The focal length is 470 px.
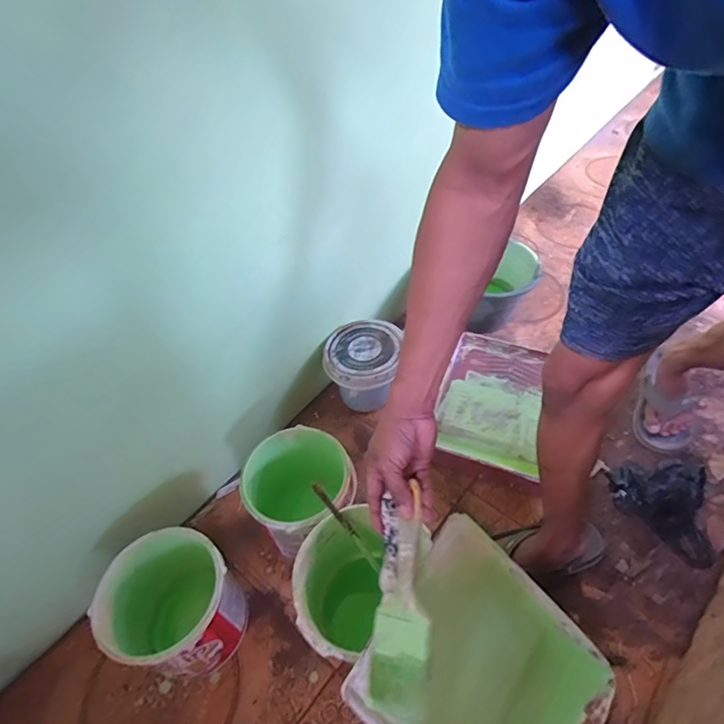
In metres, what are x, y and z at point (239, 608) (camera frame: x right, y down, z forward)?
(-0.207, 0.416, 0.795)

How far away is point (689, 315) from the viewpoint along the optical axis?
0.49 metres

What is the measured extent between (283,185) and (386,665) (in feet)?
2.25

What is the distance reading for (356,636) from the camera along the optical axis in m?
0.81

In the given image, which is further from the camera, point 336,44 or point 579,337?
point 336,44

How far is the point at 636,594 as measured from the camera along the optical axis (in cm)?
82.5

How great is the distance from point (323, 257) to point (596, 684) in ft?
2.77

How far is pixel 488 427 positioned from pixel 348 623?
1.589 feet

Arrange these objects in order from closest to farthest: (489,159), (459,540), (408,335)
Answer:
(489,159) → (408,335) → (459,540)

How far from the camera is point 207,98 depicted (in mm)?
590

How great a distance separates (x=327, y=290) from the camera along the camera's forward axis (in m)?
0.98

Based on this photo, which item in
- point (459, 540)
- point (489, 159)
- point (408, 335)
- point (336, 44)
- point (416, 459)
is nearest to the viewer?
point (489, 159)

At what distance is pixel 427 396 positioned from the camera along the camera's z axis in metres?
0.48

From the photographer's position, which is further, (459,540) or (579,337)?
(459,540)

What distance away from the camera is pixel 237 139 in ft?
2.20

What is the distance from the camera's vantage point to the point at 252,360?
0.91m

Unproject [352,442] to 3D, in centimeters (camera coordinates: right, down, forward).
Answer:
(-2.1, 18.2, 106.2)

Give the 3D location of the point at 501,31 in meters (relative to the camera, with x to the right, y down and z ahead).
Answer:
(0.071, -0.168, 0.240)

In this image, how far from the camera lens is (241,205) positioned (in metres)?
0.73

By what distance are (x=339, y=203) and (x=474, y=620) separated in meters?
0.73

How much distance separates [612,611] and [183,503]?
810mm

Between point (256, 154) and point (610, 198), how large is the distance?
0.49m

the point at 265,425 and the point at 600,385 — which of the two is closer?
the point at 600,385
